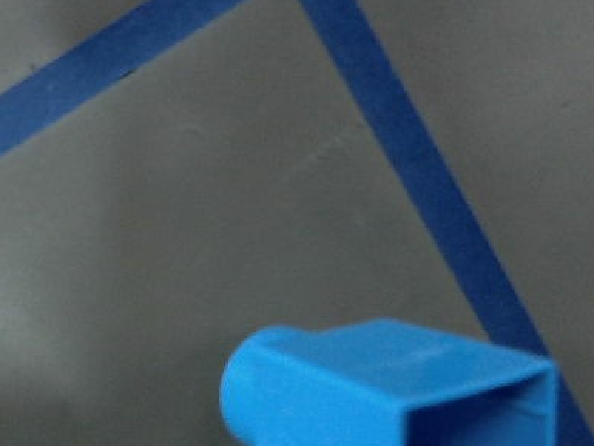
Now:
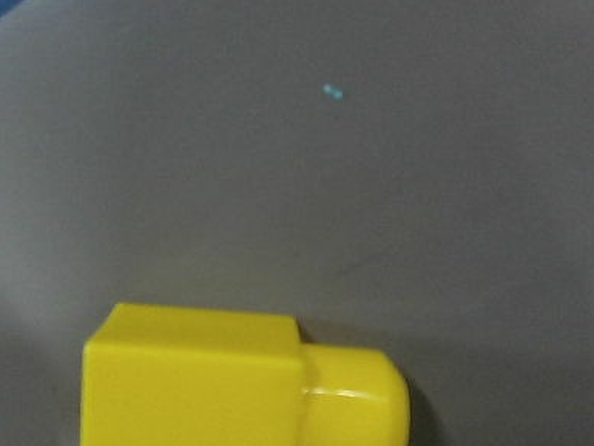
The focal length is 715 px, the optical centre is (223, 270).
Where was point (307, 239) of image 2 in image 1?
out of view
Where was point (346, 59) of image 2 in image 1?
out of view
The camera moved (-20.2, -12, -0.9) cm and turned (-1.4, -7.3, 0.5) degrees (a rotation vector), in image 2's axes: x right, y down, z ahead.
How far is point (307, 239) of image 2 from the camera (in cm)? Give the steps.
Match in image 1: out of view, so can't triangulate
Depth by eye ≈ 14.9 cm
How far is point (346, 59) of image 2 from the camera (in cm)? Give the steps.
Match in image 1: out of view, so can't triangulate
Depth by eye ≈ 14.1 cm
